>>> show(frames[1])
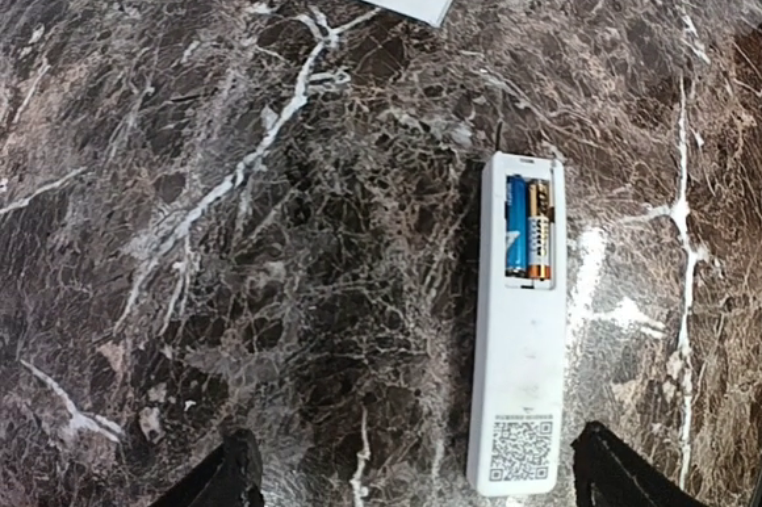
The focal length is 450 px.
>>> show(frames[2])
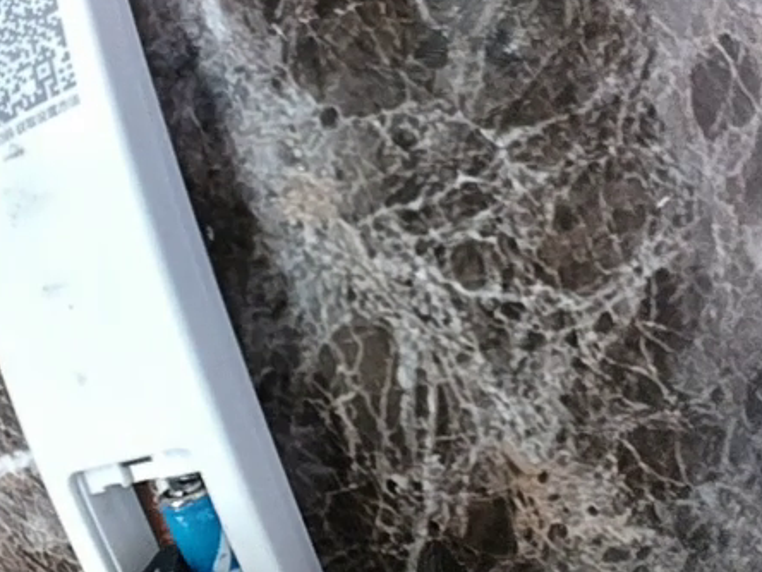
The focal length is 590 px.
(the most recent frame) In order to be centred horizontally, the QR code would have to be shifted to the right.
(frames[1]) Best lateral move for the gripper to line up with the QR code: right.
